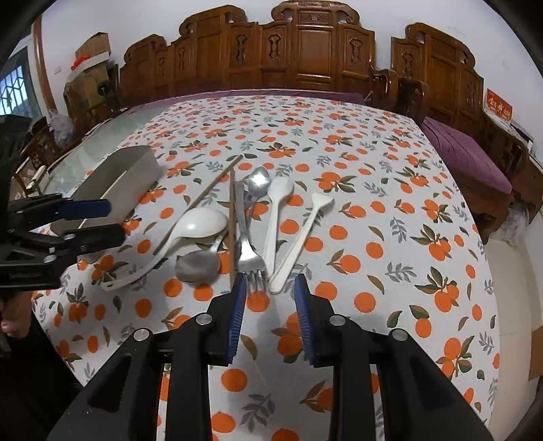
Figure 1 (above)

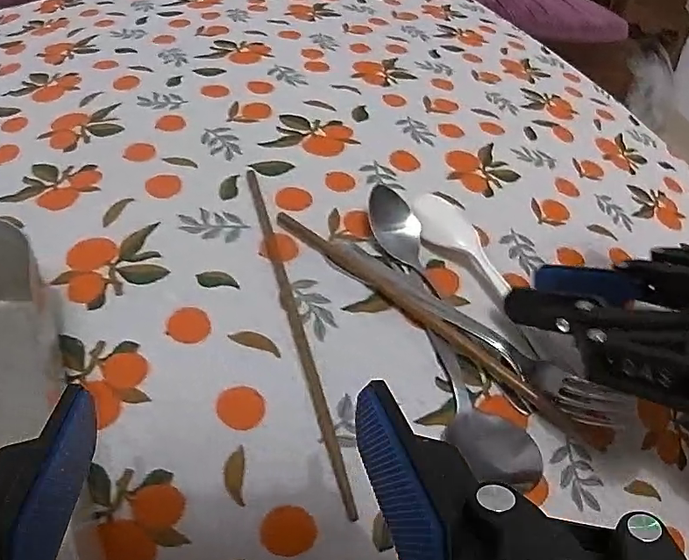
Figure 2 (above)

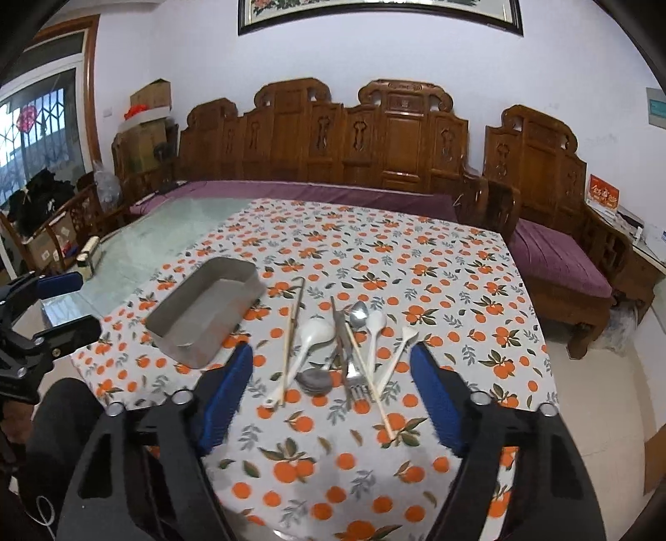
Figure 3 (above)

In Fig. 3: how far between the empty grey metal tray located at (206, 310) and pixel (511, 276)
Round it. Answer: Just about 0.66 m.
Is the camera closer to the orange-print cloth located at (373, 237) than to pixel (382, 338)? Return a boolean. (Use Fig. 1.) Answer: false
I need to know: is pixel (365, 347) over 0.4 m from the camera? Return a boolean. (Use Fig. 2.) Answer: false
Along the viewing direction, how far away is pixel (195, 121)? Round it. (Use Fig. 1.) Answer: I'd estimate 0.48 m.
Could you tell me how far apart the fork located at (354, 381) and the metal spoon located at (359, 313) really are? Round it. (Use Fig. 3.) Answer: Around 0.11 m.
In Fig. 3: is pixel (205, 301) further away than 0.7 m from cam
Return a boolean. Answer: false
